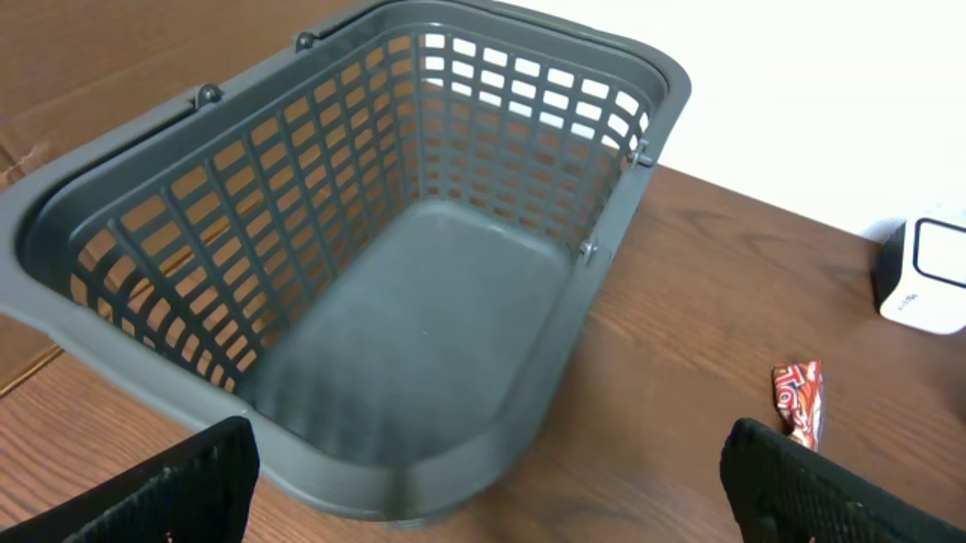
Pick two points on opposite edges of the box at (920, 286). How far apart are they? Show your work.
Physical span ≈ 13.8 cm
Edges: (920, 216), (920, 329)
Span in the image = 329 - 216 = 113 px
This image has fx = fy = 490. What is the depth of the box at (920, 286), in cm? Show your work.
Distance = focal length * physical span / span in the image = 490 * 13.8 / 113 = 59.8 cm
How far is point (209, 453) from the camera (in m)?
0.083
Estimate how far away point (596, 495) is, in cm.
44.3
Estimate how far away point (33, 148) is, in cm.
41.9
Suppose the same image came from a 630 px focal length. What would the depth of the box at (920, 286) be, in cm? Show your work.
Distance = focal length * physical span / span in the image = 630 * 13.8 / 113 = 76.9 cm
